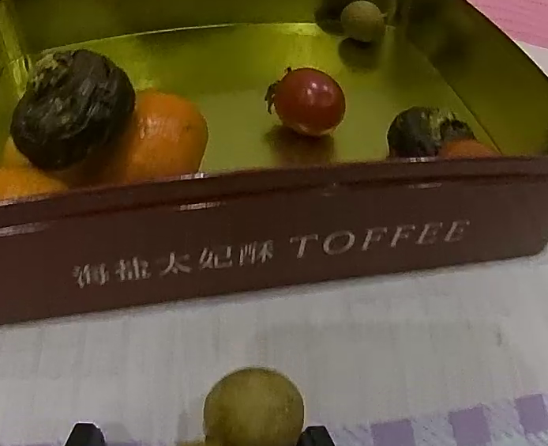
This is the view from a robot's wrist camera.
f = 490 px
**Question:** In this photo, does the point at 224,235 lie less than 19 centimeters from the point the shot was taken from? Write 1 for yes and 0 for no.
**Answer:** 1

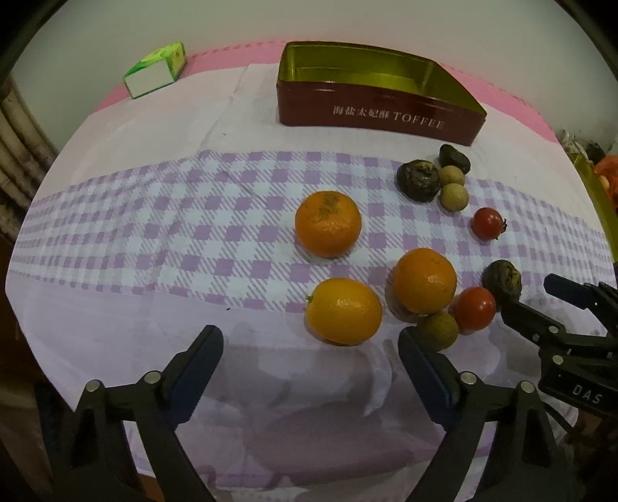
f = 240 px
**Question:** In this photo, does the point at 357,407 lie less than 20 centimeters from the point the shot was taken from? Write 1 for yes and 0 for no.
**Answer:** 1

